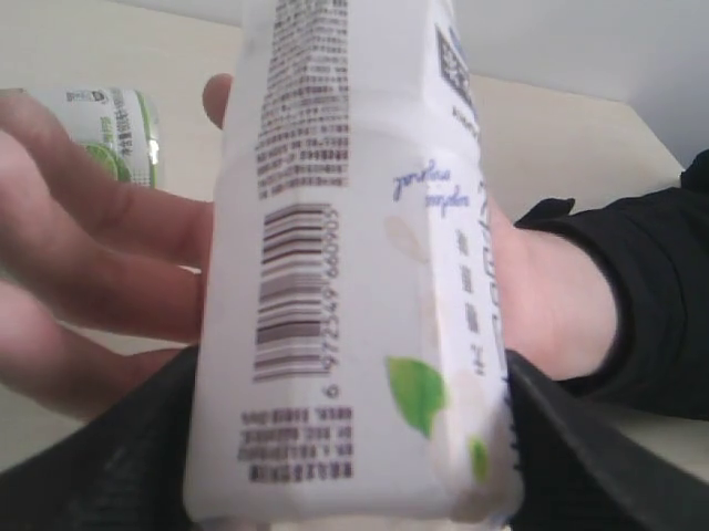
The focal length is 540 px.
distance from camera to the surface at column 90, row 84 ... 33.4 cm
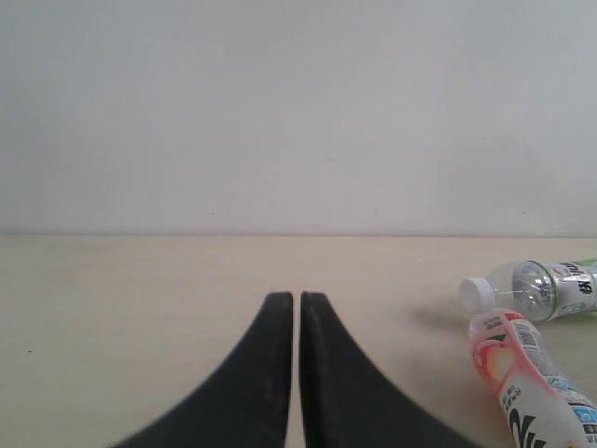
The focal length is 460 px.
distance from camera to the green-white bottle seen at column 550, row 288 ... 50.3 cm
